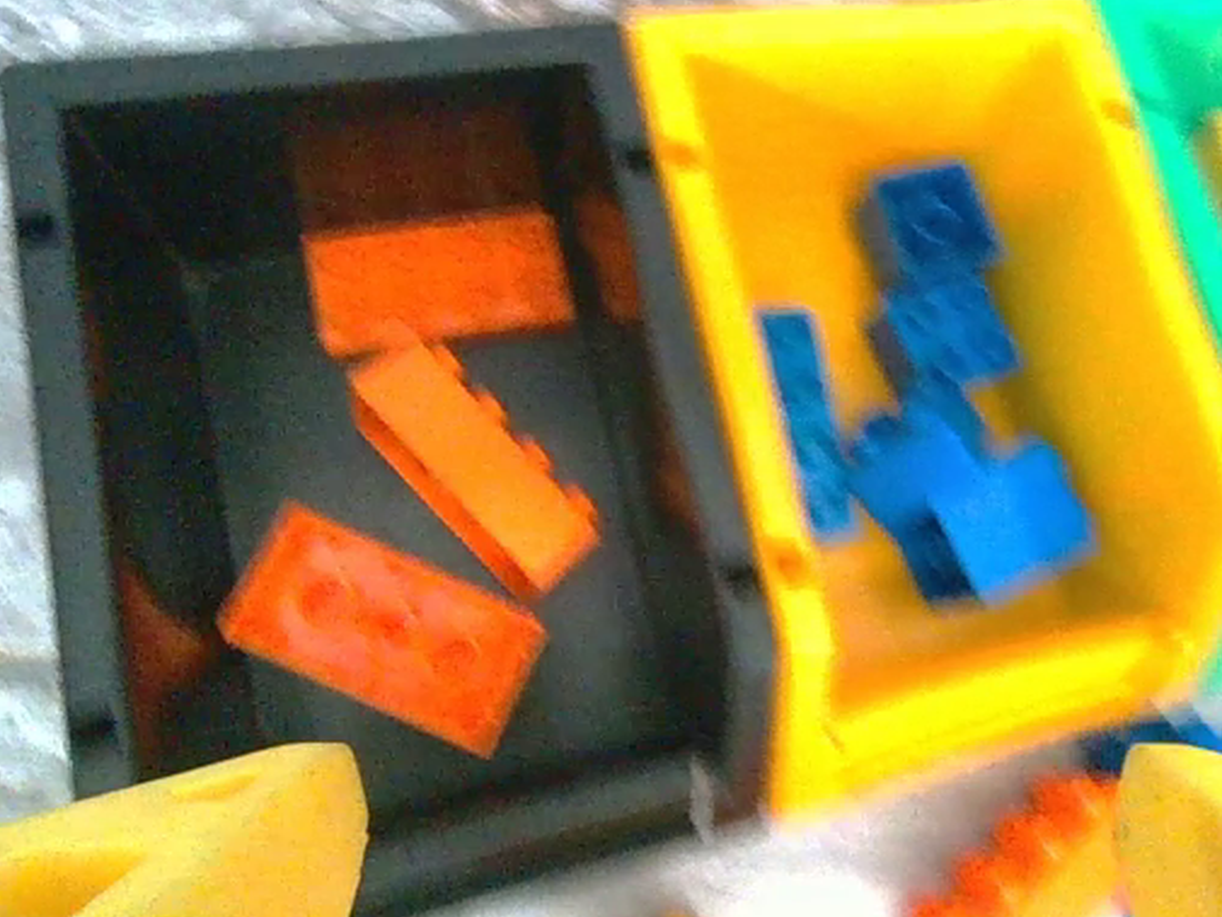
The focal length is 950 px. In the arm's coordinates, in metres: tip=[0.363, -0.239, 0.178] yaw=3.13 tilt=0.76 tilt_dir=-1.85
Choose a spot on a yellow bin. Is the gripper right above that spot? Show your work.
Yellow bin: pixel (686, 218)
Spot straight below the gripper: (589, 745)
Gap right in the image ≈ 0.009 m
Gap up in the image ≈ 0.107 m
Image right, in the arm's axes = (cos(yaw), sin(yaw)) = (cos(3.13), sin(3.13)) = (-1.000, 0.012)
Image up, in the arm's axes = (-sin(yaw), cos(yaw)) = (-0.012, -1.000)
Move = gap right × image right + gap up × image up = 0.009 × (-1.000, 0.012) + 0.107 × (-0.012, -1.000) = (-0.010, -0.107) m
Target = tip + move = (0.363, -0.239) + (-0.010, -0.107) = (0.353, -0.346) m
Length of the move = √((-0.010)² + (-0.107)²) = 0.107 m
Lined up (within 0.02 m)? 0.107 ≥ 0.02, so no
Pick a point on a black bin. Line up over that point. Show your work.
Black bin: pixel (49, 417)
Spot straight below the gripper: (589, 745)
Gap right in the image ≈ -0.103 m
Gap up in the image ≈ 0.057 m
Image right, in the arm's axes = (cos(yaw), sin(yaw)) = (cos(3.13), sin(3.13)) = (-1.000, 0.012)
Image up, in the arm's axes = (-sin(yaw), cos(yaw)) = (-0.012, -1.000)
Move = gap right × image right + gap up × image up = -0.103 × (-1.000, 0.012) + 0.057 × (-0.012, -1.000) = (0.102, -0.058) m
Target = tip + move = (0.363, -0.239) + (0.102, -0.058) = (0.465, -0.297) m
Length of the move = √(0.102² + (-0.058)²) = 0.117 m
Lined up before moving (within 0.02 m)? 0.117 ≥ 0.02, so no
